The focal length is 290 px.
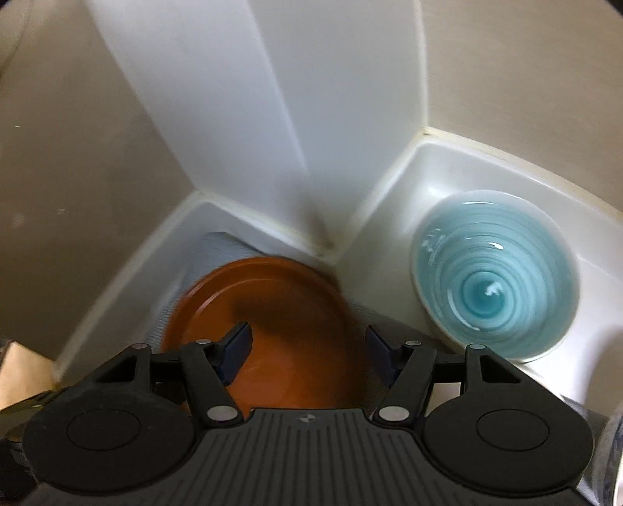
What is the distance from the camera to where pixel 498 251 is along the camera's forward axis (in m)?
0.18

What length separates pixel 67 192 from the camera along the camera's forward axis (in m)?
0.16

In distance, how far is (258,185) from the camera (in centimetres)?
18.2

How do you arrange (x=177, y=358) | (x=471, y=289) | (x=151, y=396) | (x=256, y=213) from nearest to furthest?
(x=151, y=396) < (x=177, y=358) < (x=471, y=289) < (x=256, y=213)

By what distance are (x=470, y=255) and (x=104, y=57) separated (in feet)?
0.94

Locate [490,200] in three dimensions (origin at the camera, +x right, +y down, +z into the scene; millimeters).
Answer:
(133, -48, 179)

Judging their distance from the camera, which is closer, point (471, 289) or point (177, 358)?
point (177, 358)

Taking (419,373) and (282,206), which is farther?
(282,206)

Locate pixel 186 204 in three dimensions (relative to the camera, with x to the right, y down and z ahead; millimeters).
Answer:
(-106, -56, 243)

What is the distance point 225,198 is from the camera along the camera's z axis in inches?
9.16

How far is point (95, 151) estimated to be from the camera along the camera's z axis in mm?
162

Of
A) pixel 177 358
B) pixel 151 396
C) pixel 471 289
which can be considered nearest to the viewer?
pixel 151 396

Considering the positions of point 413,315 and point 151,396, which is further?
point 413,315

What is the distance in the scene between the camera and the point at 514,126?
16.1cm

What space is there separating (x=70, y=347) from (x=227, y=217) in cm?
19.2

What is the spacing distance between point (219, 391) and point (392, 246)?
0.18 metres

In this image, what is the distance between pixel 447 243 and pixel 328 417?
0.16 m

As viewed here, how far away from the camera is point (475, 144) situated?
0.648ft

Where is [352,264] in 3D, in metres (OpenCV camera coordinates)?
(0.032, -0.002, 0.199)

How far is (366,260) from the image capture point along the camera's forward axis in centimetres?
20.5

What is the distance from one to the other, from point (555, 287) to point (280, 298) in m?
0.20

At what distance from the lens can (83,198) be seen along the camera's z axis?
17.0cm

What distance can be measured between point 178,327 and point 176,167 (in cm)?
13.3
